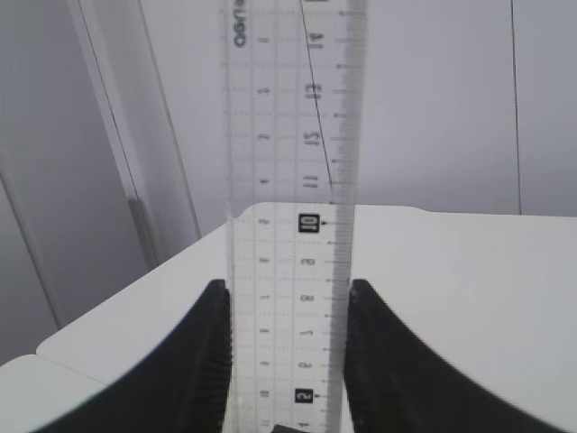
<question>I need to know which of the spot at pixel (42, 374) and the spot at pixel (270, 222) is farther from the camera.</question>
<answer>spot at pixel (42, 374)</answer>
<question>What's the camera depth reading for the spot at pixel (305, 69)? I need it in centimeters. Just the number.</question>
<answer>9.5</answer>
<question>From the camera, how far is the spot at pixel (352, 306)? I need it in centimeters. Just the number.</question>
<answer>10.0</answer>
<question>Could you estimate how far the spot at pixel (89, 357) is from the camera? I need it in centimeters. Just the number.</question>
<answer>62.3</answer>
